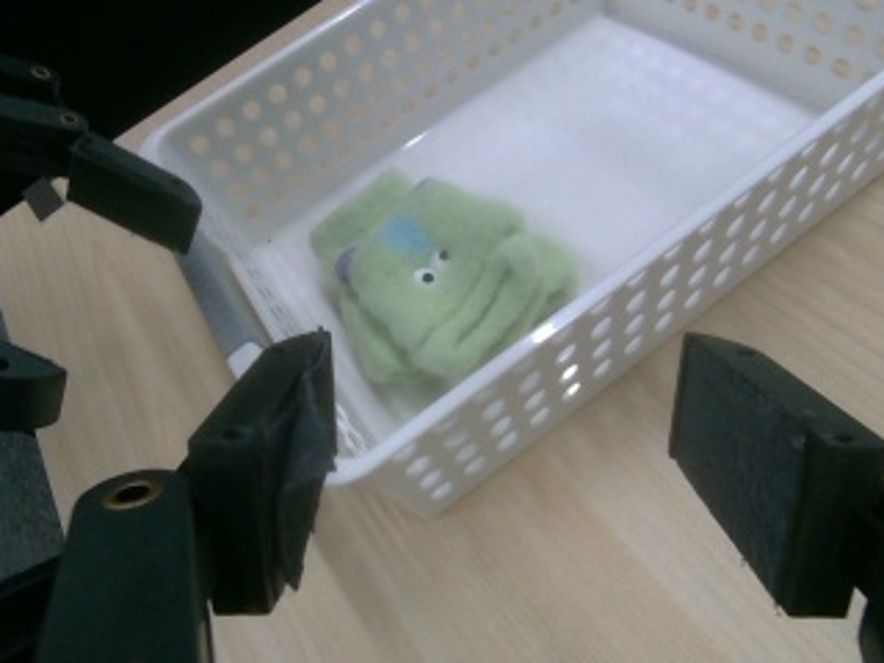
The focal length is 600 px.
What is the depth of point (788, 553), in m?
0.07
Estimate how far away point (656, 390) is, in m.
0.24
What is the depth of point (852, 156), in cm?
22.1
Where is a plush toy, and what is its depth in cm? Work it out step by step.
Pixel: (448, 280)
Endpoints: (345, 330), (517, 209)
Apparent size = sqrt((517 - 345)**2 + (330 - 209)**2) = 210 px
True size ~ 9.0 cm
Distance = focal length * true size / apparent size = 600 * 9.0 / 210 = 25.7 cm
